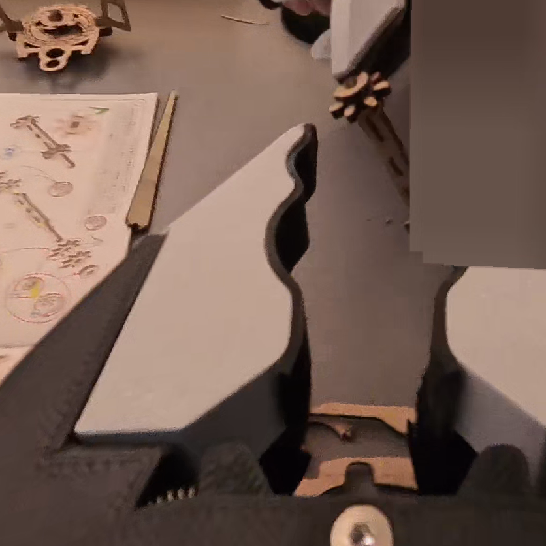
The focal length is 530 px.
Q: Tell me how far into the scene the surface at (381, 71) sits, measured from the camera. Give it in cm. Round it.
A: 14 cm
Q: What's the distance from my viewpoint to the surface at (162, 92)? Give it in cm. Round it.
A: 31 cm
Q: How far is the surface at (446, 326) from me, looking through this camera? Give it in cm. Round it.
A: 8 cm
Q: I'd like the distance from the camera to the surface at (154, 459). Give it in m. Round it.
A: 0.07 m
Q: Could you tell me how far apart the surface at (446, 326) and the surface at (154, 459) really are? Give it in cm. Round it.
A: 4 cm
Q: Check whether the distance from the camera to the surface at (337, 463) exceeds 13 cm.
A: yes
